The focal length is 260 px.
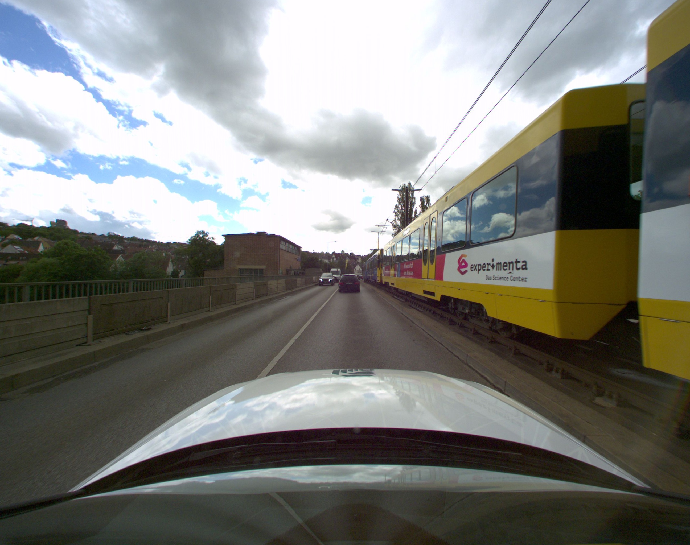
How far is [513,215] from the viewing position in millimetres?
3946

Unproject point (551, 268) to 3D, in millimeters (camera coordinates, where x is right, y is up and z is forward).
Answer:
(2736, 38, 3500)

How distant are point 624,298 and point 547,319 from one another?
4.20 feet

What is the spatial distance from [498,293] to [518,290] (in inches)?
20.8

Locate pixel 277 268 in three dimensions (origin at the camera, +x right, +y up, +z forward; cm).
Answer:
(-1424, 48, 5100)

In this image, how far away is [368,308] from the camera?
11400 millimetres

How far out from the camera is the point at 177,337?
650cm

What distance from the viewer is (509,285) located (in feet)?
13.0

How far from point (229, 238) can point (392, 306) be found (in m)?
47.7

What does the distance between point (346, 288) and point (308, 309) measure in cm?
875

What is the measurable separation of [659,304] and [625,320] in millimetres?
319

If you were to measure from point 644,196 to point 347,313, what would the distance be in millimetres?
8612

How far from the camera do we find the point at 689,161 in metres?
1.90

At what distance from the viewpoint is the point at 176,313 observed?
749 centimetres

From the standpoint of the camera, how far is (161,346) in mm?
5696

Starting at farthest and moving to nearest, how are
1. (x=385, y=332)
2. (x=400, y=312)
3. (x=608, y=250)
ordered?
1. (x=400, y=312)
2. (x=385, y=332)
3. (x=608, y=250)

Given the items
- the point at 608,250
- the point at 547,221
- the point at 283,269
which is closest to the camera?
the point at 608,250

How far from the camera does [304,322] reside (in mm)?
8337

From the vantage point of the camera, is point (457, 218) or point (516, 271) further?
point (457, 218)

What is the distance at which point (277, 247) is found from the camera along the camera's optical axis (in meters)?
51.0

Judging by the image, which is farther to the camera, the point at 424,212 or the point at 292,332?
the point at 424,212

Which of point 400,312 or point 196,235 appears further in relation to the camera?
point 196,235

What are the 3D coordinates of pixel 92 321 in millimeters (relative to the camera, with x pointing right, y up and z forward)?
(-5000, -971, 5018)
